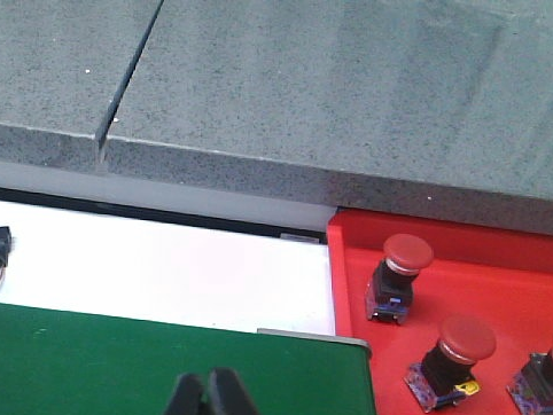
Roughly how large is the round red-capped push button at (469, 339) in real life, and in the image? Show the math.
Actual size ~ 3.6 cm
Edge pixels: (439, 339), (495, 339)
Size in the image = 495 - 439 = 56 px
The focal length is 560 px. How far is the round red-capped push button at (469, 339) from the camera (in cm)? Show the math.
Depth = focal length * actual size / size in the image = 560 * 3.6 / 56 = 36.0 cm
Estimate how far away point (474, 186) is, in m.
0.48
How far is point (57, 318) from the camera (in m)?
0.38
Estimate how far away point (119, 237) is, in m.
0.54
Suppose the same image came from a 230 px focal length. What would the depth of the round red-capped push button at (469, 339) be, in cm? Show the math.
Depth = focal length * actual size / size in the image = 230 * 3.6 / 56 = 14.8 cm
